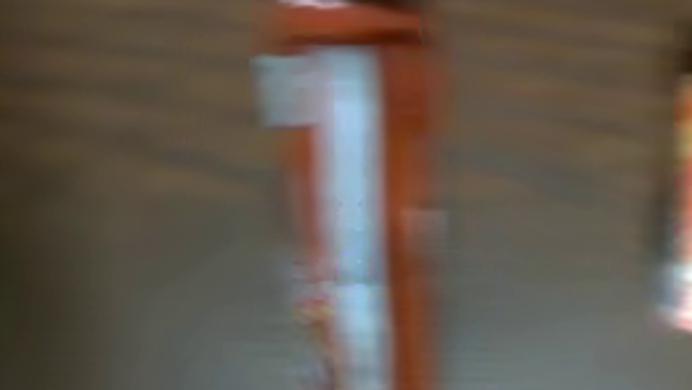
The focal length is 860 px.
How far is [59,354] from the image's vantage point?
0.953 ft

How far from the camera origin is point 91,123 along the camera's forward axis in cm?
28.3

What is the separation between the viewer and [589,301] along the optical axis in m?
0.268

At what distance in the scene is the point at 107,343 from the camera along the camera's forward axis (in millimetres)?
288

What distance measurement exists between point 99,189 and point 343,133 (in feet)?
0.281

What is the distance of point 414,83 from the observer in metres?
0.253

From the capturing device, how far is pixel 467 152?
269mm

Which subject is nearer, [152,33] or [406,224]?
[406,224]

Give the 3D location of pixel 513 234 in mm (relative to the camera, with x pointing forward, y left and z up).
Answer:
(269, -53, -13)

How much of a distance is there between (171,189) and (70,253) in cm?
3.8

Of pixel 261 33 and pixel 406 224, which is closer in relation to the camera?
pixel 406 224

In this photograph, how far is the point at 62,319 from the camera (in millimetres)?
289

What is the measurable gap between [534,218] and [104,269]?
0.444 ft

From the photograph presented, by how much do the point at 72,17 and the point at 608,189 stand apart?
0.170 metres

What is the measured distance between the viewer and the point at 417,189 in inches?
9.85

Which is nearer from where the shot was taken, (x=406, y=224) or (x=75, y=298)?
(x=406, y=224)

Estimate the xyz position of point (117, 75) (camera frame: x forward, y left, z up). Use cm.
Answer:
(28.0, 6.6, 3.5)

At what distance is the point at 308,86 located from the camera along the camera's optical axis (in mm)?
244

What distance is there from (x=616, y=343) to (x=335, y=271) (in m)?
0.097

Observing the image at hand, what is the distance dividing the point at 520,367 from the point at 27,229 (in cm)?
16.0

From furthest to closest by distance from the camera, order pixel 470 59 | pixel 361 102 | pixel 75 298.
pixel 75 298 > pixel 470 59 > pixel 361 102

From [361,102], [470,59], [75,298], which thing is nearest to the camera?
[361,102]

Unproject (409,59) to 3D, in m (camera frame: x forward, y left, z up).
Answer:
(0.254, -0.019, 0.039)
